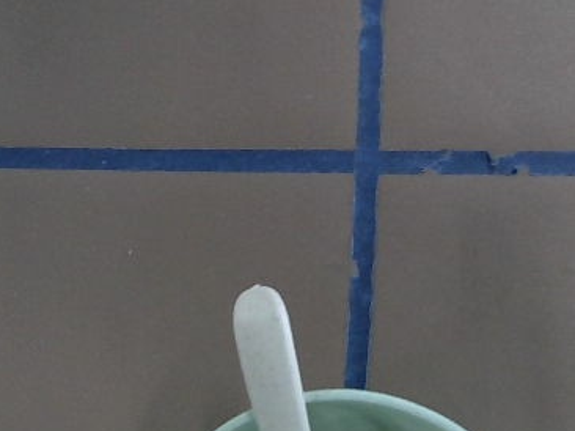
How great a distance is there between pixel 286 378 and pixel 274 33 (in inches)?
6.25

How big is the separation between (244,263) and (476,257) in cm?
9.4

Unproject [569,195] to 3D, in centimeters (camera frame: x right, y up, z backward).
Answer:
(11.0, 0.8, -28.4)

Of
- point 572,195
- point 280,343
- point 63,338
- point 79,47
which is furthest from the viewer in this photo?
point 79,47

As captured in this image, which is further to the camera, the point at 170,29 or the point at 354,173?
the point at 170,29

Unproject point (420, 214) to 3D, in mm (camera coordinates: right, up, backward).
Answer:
(53, 0, -292)

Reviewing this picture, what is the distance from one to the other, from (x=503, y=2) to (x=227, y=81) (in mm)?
120

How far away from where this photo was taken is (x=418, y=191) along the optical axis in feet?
0.965

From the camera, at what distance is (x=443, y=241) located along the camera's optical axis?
0.289 metres

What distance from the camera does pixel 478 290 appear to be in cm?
28.3

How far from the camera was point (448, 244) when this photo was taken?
288 millimetres

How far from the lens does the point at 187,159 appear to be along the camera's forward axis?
1.027 feet

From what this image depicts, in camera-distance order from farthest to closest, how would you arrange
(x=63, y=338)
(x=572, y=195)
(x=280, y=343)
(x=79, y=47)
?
(x=79, y=47)
(x=63, y=338)
(x=572, y=195)
(x=280, y=343)

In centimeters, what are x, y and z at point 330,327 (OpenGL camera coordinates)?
(1.7, -4.5, -28.9)

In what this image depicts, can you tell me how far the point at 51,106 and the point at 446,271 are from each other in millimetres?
189

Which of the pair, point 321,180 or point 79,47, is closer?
point 321,180

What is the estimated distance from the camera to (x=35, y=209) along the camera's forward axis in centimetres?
32.1

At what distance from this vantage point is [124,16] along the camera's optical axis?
332 millimetres

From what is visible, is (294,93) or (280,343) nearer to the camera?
(280,343)

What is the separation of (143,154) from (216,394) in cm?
10.7

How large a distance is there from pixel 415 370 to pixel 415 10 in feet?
0.489

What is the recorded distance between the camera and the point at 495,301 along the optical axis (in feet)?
0.921

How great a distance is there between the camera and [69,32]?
0.336 m
